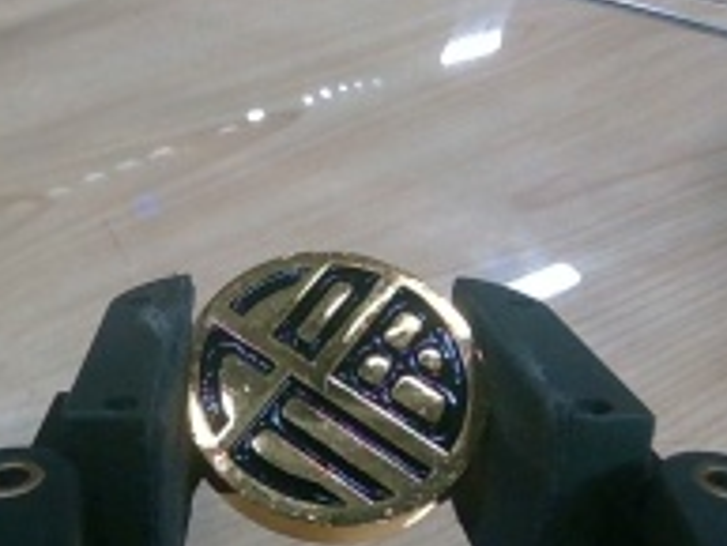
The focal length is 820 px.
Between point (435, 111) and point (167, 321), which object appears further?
point (435, 111)

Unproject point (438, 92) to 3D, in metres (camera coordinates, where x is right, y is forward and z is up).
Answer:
(0.020, 0.244, 0.052)

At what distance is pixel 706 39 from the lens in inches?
10.77

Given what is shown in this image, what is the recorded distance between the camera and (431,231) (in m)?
0.21

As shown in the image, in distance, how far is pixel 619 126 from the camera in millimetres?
244

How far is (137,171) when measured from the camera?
211mm

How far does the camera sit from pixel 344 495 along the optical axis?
87mm

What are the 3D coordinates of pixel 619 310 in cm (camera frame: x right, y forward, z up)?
(6.0, 20.4, -0.9)

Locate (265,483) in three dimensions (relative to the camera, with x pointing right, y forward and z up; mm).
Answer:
(-11, 86, -23)

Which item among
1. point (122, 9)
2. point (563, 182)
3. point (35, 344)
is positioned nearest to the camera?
point (35, 344)

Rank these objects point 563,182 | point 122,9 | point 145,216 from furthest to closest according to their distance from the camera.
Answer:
1. point 122,9
2. point 563,182
3. point 145,216

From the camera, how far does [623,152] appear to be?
23.8cm

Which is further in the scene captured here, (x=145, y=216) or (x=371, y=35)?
(x=371, y=35)

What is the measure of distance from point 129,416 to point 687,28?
25.4cm

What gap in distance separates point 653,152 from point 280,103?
10.3cm

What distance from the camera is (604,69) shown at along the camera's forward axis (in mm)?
259

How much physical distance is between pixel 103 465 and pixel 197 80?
0.18 meters

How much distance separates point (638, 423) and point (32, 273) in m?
0.15

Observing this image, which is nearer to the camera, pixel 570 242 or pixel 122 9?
pixel 570 242

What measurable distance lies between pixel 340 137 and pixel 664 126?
92mm

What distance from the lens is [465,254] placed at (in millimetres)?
208

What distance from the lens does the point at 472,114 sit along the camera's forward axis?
0.24 m

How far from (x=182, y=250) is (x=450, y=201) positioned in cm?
7.0
